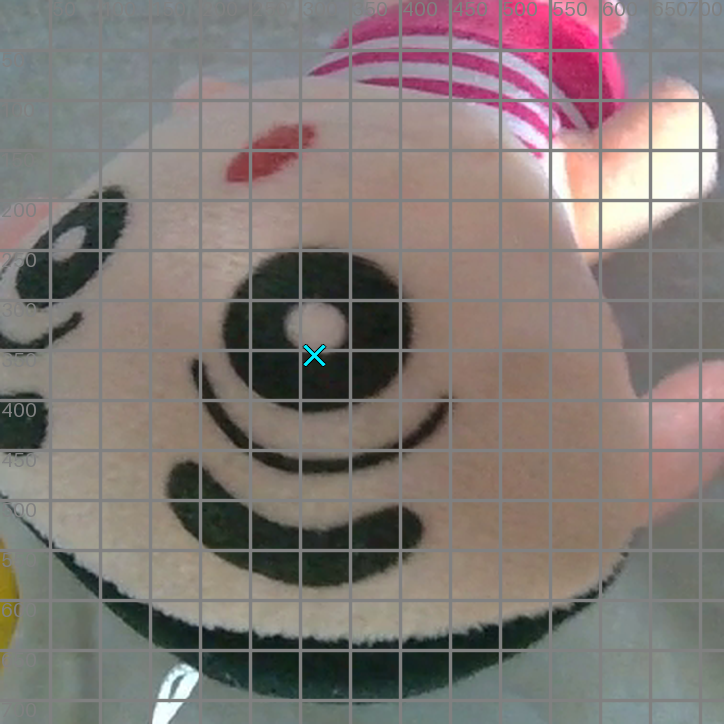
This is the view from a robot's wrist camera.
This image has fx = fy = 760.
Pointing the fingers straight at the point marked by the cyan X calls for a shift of 0.009m to the left and 0.026m up.
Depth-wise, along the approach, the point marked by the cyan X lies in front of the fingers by 0.011m.
